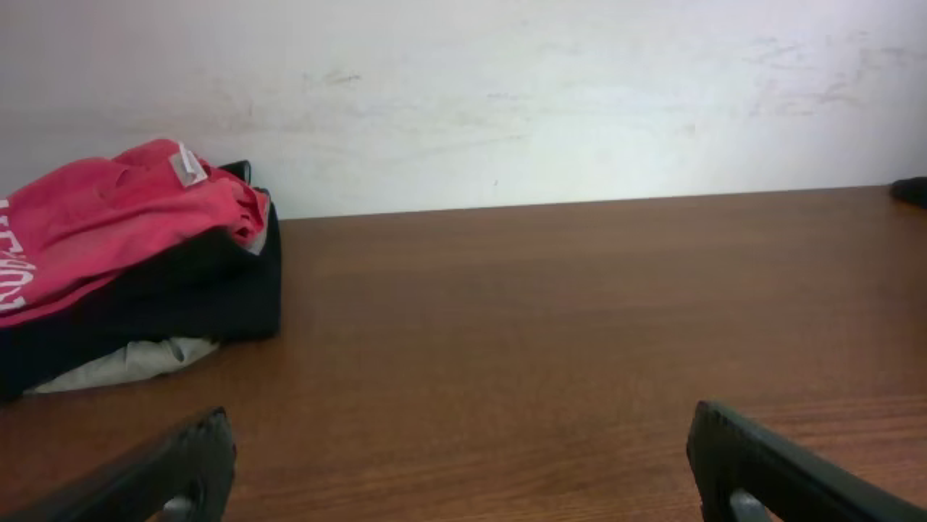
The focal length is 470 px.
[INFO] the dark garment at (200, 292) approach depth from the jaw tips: 26 centimeters
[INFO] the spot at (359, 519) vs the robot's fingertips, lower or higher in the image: Lower
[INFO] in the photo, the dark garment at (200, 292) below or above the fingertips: Above
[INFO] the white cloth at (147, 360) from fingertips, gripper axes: Left 23 centimeters / down 14 centimeters / forward 20 centimeters
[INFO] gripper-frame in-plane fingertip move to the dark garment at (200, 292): Left 21 centimeters / down 12 centimeters
